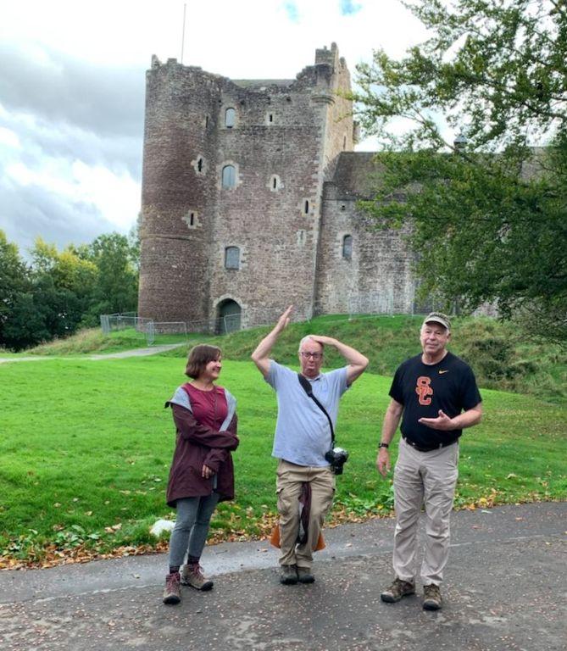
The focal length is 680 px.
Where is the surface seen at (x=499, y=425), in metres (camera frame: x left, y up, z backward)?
(-5.40, -2.49, -16.95)

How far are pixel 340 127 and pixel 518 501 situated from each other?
38.6 meters

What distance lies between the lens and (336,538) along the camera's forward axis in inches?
294

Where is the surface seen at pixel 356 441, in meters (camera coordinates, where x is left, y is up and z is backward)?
(-1.39, -2.20, -12.91)

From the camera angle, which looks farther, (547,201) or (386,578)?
(547,201)

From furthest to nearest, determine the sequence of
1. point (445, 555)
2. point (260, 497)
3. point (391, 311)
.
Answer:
point (391, 311) > point (260, 497) > point (445, 555)

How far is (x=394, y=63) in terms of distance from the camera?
53.4 ft

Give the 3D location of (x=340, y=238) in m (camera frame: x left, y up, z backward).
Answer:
(-3.47, 5.31, -41.47)

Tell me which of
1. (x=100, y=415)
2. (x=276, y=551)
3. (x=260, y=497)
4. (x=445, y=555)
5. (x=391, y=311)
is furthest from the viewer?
(x=391, y=311)

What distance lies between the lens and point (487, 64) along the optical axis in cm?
1489

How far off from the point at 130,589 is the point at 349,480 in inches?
186

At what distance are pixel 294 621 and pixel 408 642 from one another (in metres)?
0.87

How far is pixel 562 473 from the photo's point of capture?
37.9 feet

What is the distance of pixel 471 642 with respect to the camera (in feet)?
16.0

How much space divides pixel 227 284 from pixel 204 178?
668 cm

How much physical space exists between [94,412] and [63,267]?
62655 mm

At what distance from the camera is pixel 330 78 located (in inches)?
1608

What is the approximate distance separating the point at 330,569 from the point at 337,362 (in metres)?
23.3

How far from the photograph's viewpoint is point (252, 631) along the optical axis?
4984 mm

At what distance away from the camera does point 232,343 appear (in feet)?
115

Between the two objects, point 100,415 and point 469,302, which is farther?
point 469,302

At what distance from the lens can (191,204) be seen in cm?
4150

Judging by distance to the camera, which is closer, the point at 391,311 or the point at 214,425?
the point at 214,425
